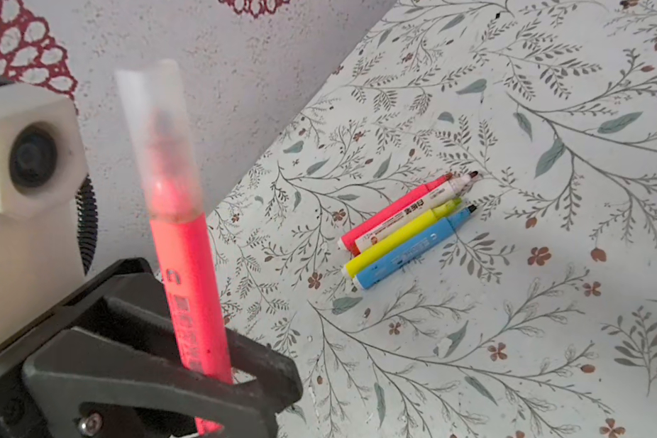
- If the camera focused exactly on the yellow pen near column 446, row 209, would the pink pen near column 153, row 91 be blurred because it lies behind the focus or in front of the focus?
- In front of the focus
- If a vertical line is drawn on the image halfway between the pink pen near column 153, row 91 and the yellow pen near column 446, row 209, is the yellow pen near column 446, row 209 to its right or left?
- Right
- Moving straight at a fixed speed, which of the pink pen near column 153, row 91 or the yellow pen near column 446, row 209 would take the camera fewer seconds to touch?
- The pink pen
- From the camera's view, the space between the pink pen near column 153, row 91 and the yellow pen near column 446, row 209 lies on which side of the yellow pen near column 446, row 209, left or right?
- Left
